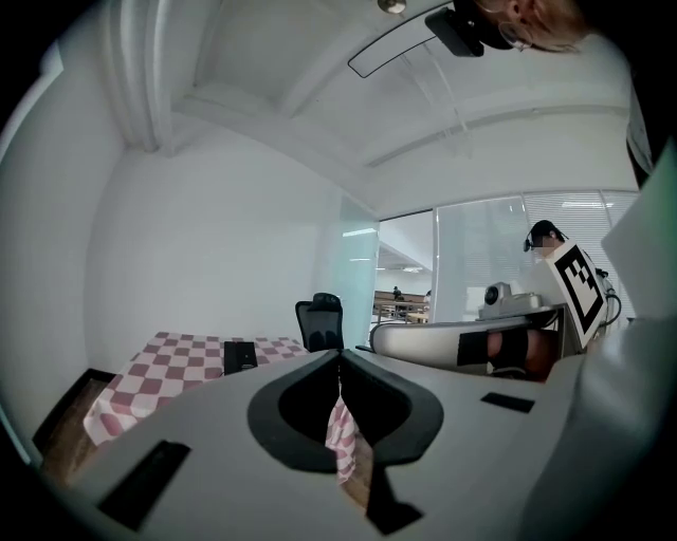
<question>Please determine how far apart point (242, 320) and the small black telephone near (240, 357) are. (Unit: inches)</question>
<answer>approx 38.6 in</answer>
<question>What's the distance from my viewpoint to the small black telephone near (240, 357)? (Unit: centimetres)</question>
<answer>It's 48.3 cm away.</answer>
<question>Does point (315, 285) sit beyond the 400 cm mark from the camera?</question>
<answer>No</answer>
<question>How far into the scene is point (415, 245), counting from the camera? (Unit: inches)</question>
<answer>Its depth is about 122.5 in.</answer>
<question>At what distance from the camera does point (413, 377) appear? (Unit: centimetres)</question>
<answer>6.2 cm.</answer>
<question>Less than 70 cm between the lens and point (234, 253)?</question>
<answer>No</answer>
